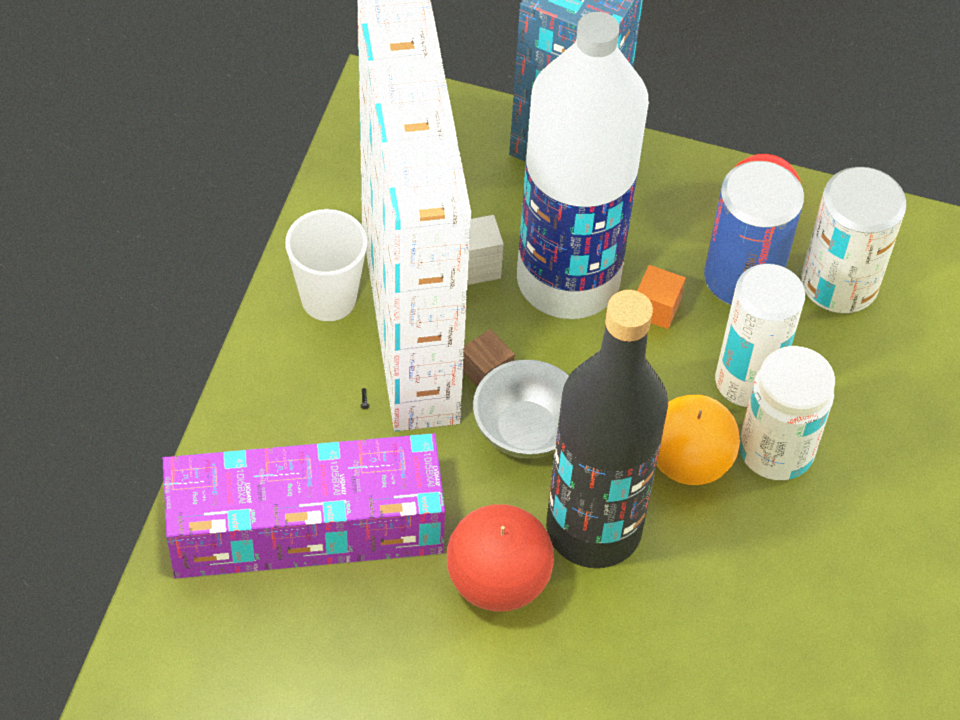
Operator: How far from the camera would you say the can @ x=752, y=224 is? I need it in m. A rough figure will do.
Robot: 1.7m.
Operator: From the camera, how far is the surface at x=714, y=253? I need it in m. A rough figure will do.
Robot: 1.8m.
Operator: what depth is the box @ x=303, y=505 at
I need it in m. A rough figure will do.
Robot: 1.6m.
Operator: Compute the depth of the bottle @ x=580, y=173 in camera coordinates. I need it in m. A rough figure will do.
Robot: 1.6m.
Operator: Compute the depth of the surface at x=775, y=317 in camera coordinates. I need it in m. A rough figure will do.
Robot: 1.6m.
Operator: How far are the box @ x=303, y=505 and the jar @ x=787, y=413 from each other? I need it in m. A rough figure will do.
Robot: 0.4m.
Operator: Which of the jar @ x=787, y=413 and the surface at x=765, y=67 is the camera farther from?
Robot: The surface at x=765, y=67.
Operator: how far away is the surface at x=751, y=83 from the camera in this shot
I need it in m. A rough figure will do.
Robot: 3.1m.
